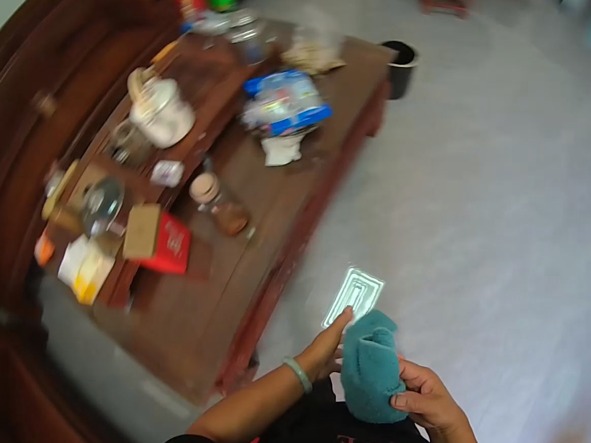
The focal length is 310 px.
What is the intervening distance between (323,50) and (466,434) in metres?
1.081

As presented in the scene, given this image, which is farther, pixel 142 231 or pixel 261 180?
pixel 261 180

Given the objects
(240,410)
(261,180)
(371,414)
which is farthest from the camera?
(261,180)

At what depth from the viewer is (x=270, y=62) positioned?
0.924m

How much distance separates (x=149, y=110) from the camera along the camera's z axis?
0.706 meters

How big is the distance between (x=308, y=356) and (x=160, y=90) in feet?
2.372

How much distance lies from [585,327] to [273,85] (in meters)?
1.751

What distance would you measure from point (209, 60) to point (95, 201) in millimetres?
583

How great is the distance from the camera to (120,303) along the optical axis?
0.775 meters

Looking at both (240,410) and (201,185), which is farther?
(201,185)

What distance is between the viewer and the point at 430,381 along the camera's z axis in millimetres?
300

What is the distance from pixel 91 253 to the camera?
679 mm

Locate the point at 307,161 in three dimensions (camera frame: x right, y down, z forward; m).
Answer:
(0.035, -0.181, 0.931)

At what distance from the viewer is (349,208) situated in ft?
4.696

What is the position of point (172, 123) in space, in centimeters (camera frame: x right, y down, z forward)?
(-33.8, -26.2, 76.6)

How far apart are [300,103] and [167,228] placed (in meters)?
0.472

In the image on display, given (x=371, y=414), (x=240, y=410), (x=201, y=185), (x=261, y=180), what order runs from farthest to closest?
1. (x=261, y=180)
2. (x=201, y=185)
3. (x=240, y=410)
4. (x=371, y=414)

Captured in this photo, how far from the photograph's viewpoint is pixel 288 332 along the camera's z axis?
132.3cm

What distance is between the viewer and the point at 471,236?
1264 mm

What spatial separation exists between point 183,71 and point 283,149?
489 mm

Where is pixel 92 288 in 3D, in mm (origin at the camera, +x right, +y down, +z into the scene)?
(-552, 159, 688)

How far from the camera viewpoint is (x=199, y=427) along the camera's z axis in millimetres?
313
